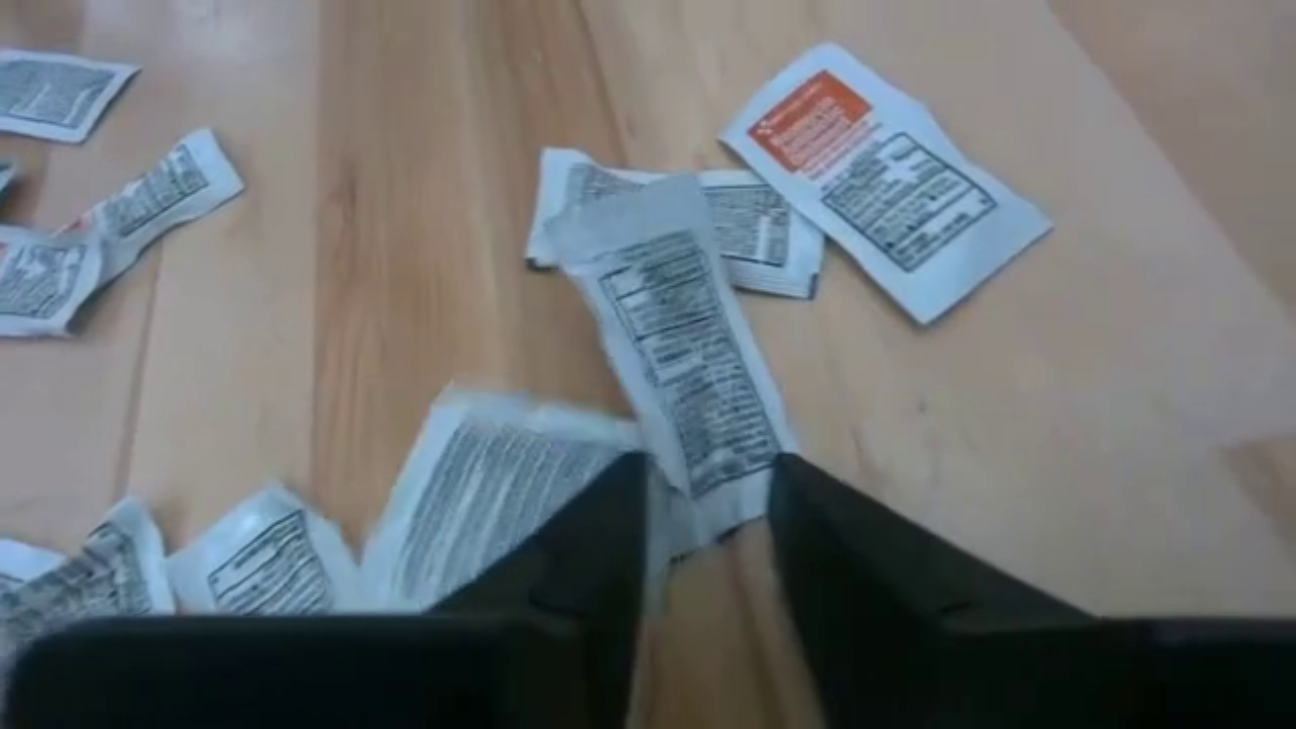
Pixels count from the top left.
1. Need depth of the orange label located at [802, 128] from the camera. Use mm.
Around 139 millimeters.
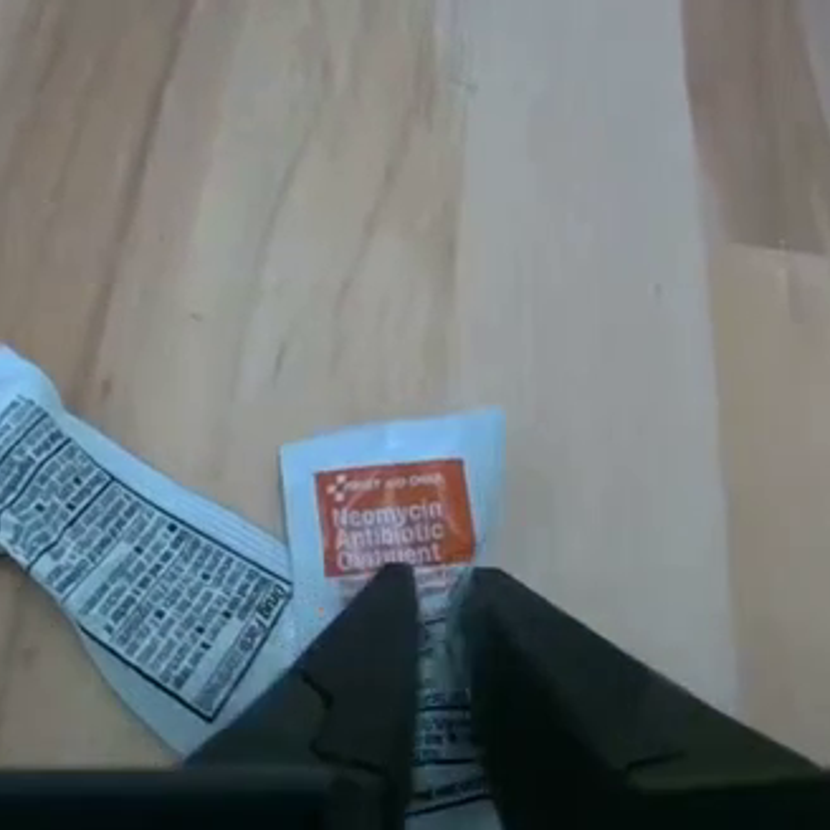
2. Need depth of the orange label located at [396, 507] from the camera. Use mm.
Around 112 millimeters.
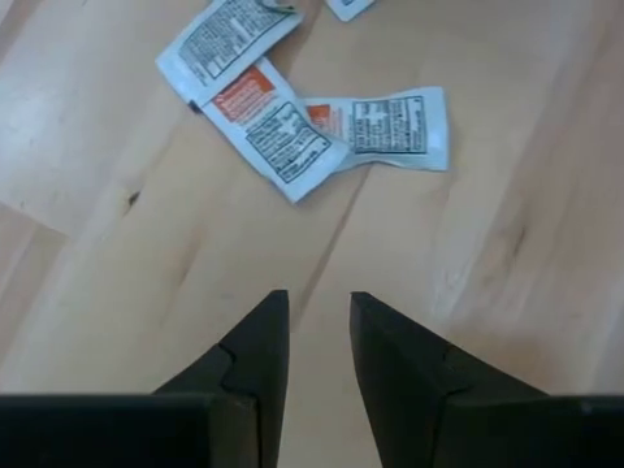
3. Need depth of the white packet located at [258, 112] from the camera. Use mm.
Around 154 millimeters.
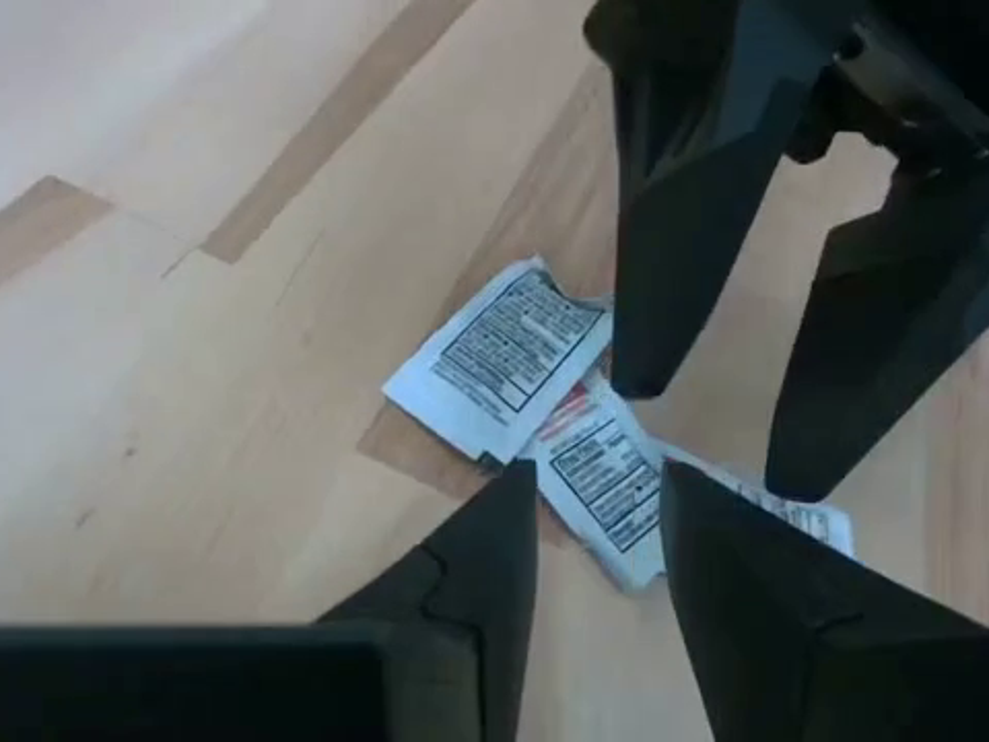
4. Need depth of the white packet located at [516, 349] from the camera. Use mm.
Around 150 millimeters.
